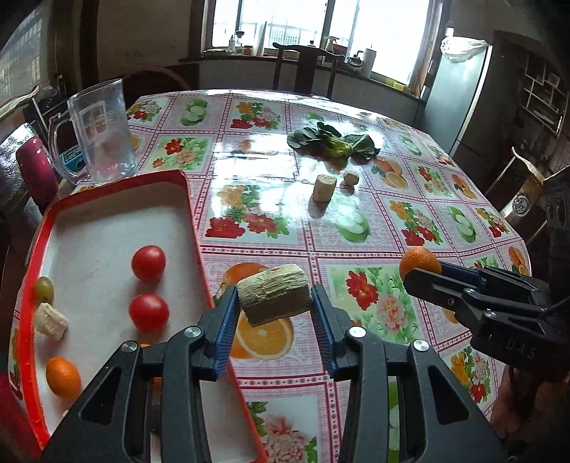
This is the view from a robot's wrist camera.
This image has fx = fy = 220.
The tan sugarcane chunk @ (273, 294) stays put while the leafy green vegetable @ (333, 142) is moved to it. Is that move closer to the camera or farther from the camera? Return JSON.
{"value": "closer"}
Is the width of the tan sugarcane chunk @ (273, 294) under 6cm? Return JSON.
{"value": true}
Determine if the leafy green vegetable @ (333, 142) sits right or left of the red-rimmed tray @ (107, 221) in the picture. Return JSON.
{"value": "right"}
On the screen, which way vertically is the wooden chair @ (306, 64) from the tan sugarcane chunk @ (273, 294)? Up or down? Return JSON.
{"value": "up"}
In the image, is the red-rimmed tray @ (107, 221) down or up with respect to the leafy green vegetable @ (333, 142)? Return JSON.
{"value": "down"}
Relative position in the image: is the wooden chair @ (306, 64) right or left of the red-rimmed tray @ (107, 221)? Return JSON.
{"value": "right"}
